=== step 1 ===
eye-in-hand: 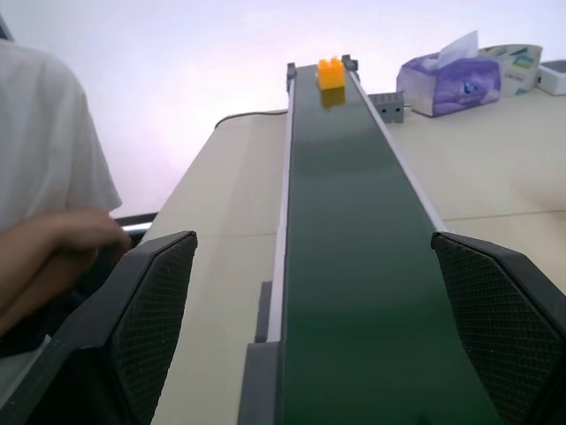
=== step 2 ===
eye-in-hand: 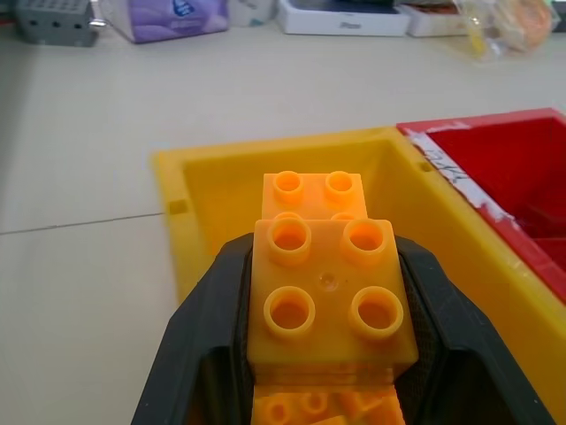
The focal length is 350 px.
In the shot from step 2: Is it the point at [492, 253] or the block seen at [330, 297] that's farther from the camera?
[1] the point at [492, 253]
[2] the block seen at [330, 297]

1

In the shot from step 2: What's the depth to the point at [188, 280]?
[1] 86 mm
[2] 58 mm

1

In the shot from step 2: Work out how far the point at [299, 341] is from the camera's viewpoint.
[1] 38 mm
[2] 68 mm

2

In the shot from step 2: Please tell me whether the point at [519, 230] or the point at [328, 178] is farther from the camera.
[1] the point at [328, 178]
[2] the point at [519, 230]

2

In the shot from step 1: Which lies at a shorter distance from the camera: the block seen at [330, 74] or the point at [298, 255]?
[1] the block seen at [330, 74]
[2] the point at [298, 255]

2

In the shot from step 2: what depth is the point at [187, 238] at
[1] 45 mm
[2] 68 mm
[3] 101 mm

3

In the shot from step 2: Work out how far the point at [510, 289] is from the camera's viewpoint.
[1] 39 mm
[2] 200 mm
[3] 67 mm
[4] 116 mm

4

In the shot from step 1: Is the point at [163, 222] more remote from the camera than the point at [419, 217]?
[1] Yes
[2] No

1

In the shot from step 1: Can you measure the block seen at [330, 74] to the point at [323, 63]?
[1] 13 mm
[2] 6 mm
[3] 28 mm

3

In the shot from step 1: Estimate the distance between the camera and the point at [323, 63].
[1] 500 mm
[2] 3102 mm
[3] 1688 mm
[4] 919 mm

1

